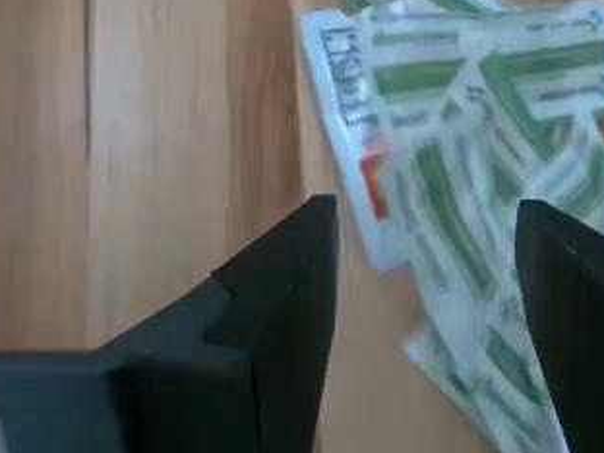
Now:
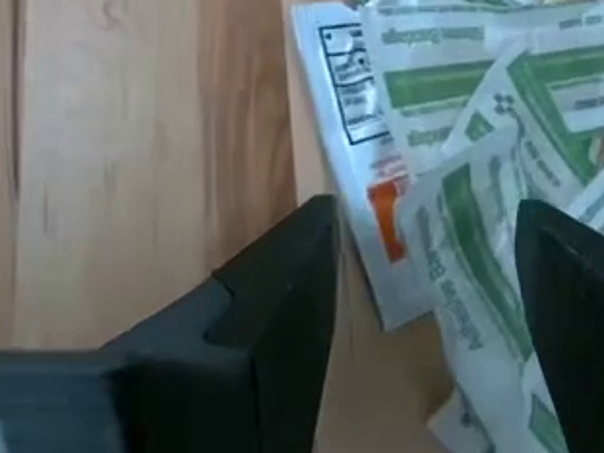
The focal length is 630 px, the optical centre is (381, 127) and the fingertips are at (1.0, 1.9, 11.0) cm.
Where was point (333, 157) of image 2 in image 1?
[332, 136]
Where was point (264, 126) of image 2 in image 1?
[277, 111]
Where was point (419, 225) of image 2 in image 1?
[398, 189]
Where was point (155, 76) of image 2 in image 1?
[192, 69]
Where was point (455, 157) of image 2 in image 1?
[431, 136]
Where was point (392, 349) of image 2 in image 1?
[379, 289]
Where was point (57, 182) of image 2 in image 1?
[118, 153]
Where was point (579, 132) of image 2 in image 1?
[543, 120]
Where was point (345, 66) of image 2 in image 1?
[342, 63]
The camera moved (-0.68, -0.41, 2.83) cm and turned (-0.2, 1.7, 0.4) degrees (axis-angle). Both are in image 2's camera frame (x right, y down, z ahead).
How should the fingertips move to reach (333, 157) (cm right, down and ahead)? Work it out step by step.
Same point in image 1: (332, 136)
Lens distortion: small
Corrected for the turn = (332, 136) rotated by (0.2, -1.7, -0.4) degrees = (313, 134)
Shift in y = 134 − 157 = -23 px
Pixels from centre = 134 − 127 = 7 px
Depth = (focal length × move down − pixels from centre × move ahead) ÷ shift = (630 × (-0.41) − 7 × 2.83) ÷ (-23) = (-258.3 − 19.81) ÷ (-23) = -278.11 ÷ (-23) = 12.1 cm
Right of the camera = (x − centre x) × depth ÷ focal length = (333 − 381) × 12.1 ÷ 630 = -0.9 cm
Down from the camera = (y − centre y) × depth ÷ focal length = (157 − 127) × 12.1 ÷ 630 = 0.6 cm
From the fingertips = (right, down, depth) − fingertips = (-0.9, 0.6, 12.1) − (1.0, 1.9, 11.0) = (-1.9, -1.3, 1.1) cm
Would closing now pinch that exact spot? no
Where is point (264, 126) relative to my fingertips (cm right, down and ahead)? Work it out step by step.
Same point in image 1: (277, 111)
Lens distortion: small, but the point shifts too little to triangulate reliably
Depth ≈ 11.2 cm
Right of the camera = (x − centre x) × depth ÷ focal length = (264 − 381) × 11.2 ÷ 630 = -2.1 cm
Down from the camera = (y − centre y) × depth ÷ focal length = (126 − 127) × 11.2 ÷ 630 = 0.0 cm
From the fingertips = (right, down, depth) − fingertips = (-2.1, 0.0, 11.2) − (1.0, 1.9, 11.0) = (-3.1, -1.9, 0.2) cm
Would closing now pinch that exact spot? maybe
